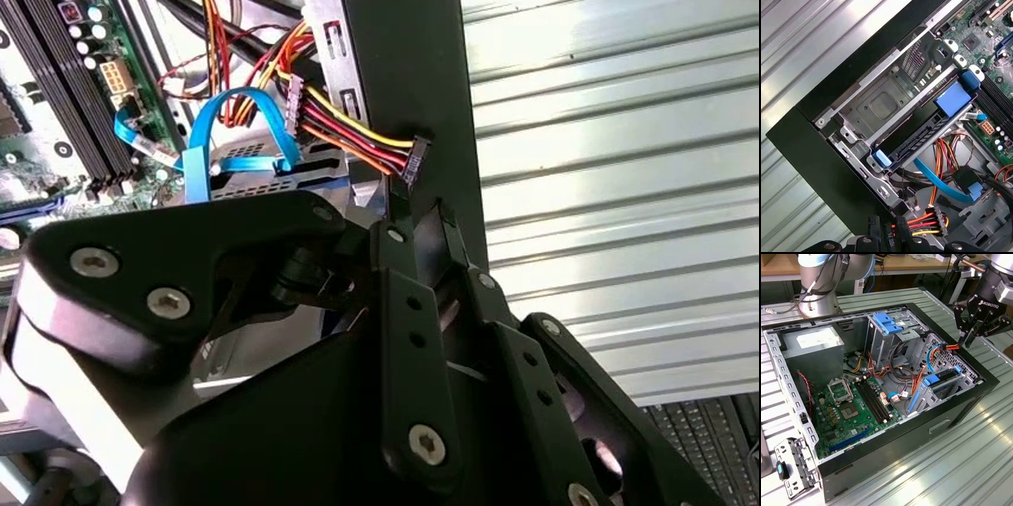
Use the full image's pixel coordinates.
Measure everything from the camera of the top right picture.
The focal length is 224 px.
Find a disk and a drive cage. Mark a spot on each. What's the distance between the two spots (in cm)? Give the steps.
Disk: at (921, 132), depth ≈ 20.4 cm
Drive cage: at (881, 104), depth ≈ 35.5 cm
Difference in the image plane ≈ 5.8 cm
Depth difference = 35.5 - 20.4 = 15.1 cm
Total distance = sqrt(difference in the image plane^2 + depth difference^2) = sqrt(5.8^2 + 15.1^2) = 16.2 cm
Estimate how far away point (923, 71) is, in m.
0.277
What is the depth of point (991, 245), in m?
0.325
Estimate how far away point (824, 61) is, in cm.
36.1
